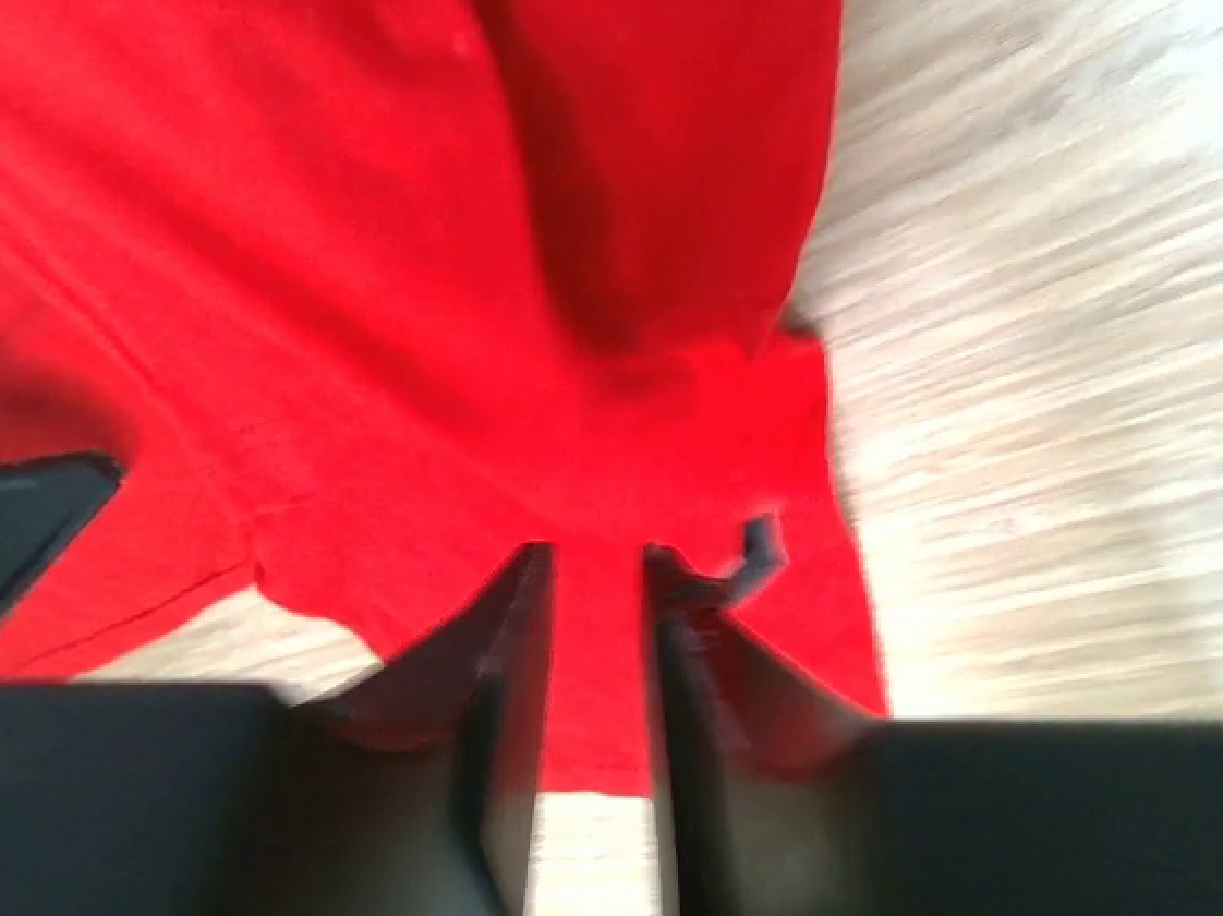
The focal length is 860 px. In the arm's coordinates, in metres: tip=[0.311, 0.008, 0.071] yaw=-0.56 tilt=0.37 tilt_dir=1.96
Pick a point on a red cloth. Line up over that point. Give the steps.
Red cloth: pixel (395, 240)
Going straight down, the gripper lands at: (674, 389)
Gap right in the picture ~ -0.064 m
Gap up in the picture ~ 0.028 m
Picture right, in the arm's axes = (cos(yaw), sin(yaw)) = (cos(-0.56), sin(-0.56)) = (0.847, -0.531)
Picture up, in the arm's axes = (-sin(yaw), cos(yaw)) = (0.531, 0.847)
Move = gap right * picture right + gap up * picture up = -0.064 * (0.847, -0.531) + 0.028 * (0.531, 0.847) = (-0.039, 0.058) m
Target = tip + move = (0.311, 0.008) + (-0.039, 0.058) = (0.272, 0.066) m
Length of the move = sqrt((-0.039)**2 + 0.058**2) = 0.070 m
Lined up before moving (within 0.02 m)? 0.070 >= 0.02, so no
